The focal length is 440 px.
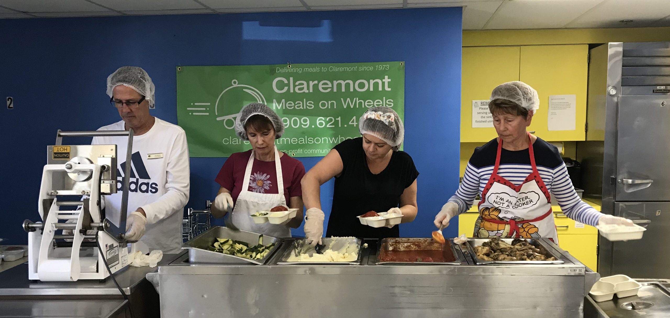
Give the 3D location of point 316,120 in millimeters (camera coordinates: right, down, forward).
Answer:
(-159, -321, 3658)

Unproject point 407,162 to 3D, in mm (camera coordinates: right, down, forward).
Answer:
(406, 20, 2436)

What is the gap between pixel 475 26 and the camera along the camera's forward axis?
417cm

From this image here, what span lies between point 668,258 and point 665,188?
2.18 feet

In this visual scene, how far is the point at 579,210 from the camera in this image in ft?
7.19

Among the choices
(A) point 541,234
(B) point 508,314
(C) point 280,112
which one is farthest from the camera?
(C) point 280,112

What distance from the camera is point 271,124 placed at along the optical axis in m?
2.55

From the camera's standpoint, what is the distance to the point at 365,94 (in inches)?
141

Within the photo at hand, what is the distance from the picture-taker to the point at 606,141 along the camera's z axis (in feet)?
13.0

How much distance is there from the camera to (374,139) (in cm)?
221

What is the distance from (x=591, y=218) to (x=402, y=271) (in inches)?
41.8

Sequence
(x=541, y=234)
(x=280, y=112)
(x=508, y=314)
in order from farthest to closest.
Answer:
(x=280, y=112) > (x=541, y=234) > (x=508, y=314)

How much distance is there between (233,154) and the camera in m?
2.70

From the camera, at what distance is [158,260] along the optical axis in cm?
192

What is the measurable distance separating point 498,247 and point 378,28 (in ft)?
7.43

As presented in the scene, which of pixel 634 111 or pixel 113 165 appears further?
pixel 634 111

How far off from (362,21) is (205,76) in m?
1.39

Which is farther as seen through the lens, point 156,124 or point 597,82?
point 597,82

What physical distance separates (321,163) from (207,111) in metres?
1.79

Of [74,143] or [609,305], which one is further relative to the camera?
[74,143]

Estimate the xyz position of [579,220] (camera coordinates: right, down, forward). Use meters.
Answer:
(1.22, 0.31, 2.17)

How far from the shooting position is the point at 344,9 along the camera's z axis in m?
3.54

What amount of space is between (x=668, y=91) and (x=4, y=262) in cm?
500
